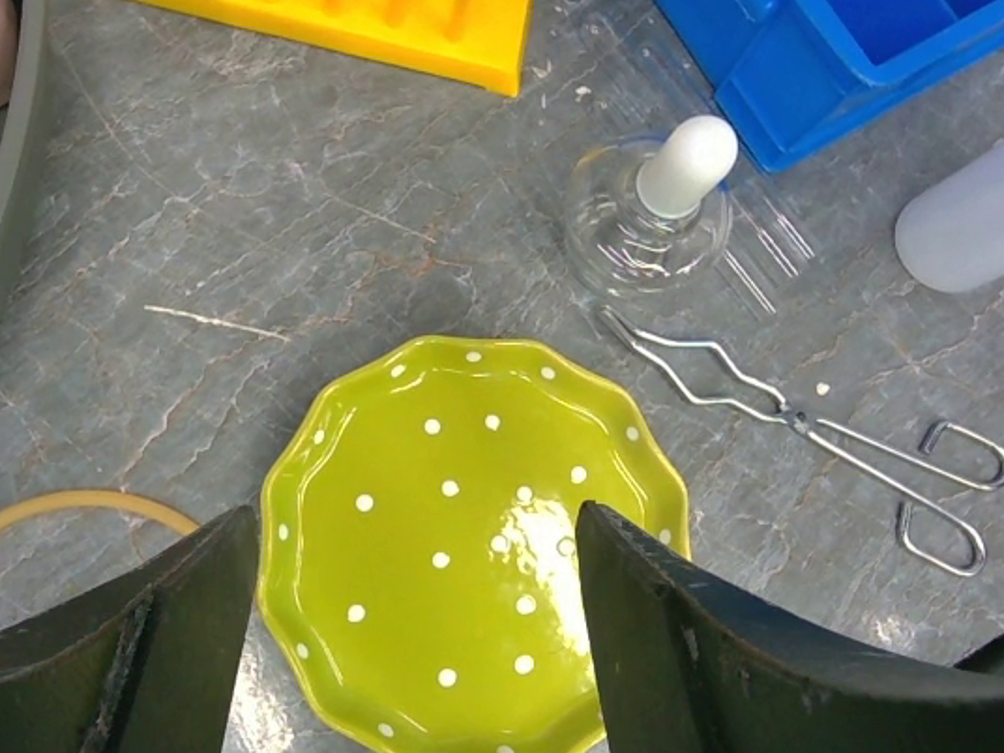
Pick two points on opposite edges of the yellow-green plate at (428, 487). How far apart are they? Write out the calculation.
Actual size ≈ 19.1 cm
Opposite edges: (368, 746), (555, 352)
Apparent size = √((555 − 368)² + (746 − 352)²) = 436 px
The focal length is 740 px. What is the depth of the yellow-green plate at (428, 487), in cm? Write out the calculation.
Distance from the camera = focal length × actual size ÷ apparent size = 740 × 19.1 ÷ 436 = 32.4 cm
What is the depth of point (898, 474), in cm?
37.5
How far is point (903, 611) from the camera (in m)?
0.363
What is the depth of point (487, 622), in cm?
32.9
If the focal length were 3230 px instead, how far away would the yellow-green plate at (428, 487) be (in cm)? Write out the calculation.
Distance from the camera = focal length × actual size ÷ apparent size = 3230 × 19.1 ÷ 436 = 141.5 cm
